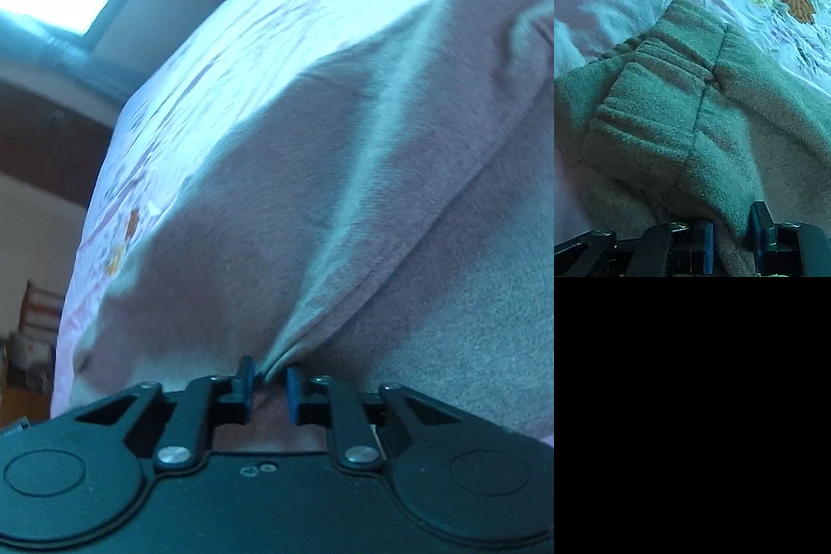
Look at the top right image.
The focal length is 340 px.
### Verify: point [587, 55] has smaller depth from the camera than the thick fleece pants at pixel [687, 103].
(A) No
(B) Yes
A

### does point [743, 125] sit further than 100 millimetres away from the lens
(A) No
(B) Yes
B

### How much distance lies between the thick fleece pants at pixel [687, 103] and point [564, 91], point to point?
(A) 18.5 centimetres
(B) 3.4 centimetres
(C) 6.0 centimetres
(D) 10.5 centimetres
C

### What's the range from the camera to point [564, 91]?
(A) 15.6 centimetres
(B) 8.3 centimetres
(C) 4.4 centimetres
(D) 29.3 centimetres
A

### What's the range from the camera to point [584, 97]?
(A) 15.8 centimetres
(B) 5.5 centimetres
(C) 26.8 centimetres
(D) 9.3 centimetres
A

